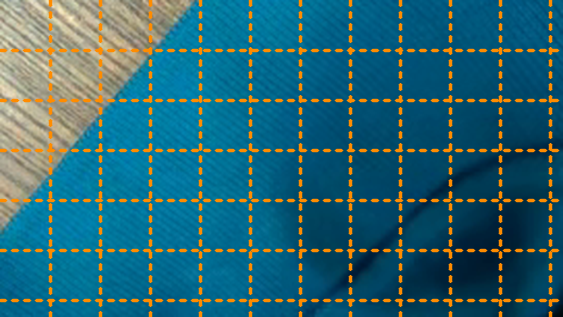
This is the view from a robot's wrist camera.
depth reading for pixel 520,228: 15 cm
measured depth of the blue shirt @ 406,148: 14 cm
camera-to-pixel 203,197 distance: 14 cm
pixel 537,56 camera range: 13 cm
